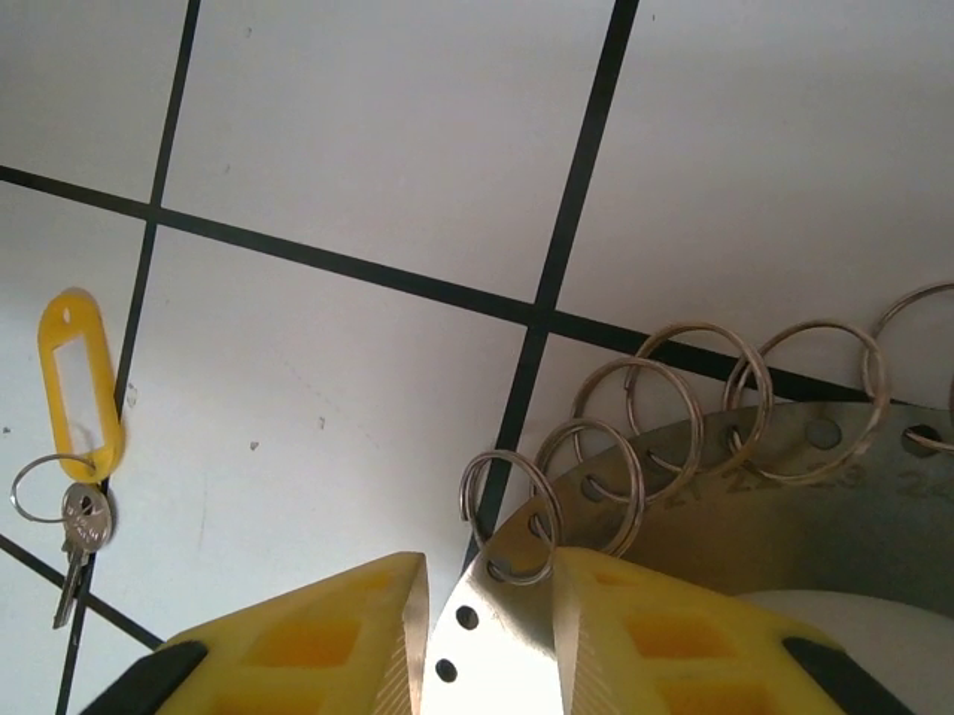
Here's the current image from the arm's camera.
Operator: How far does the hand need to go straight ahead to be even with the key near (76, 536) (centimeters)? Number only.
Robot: 4.6
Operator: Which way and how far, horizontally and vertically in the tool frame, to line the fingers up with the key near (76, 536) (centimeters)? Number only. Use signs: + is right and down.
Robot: -10.5, 3.4
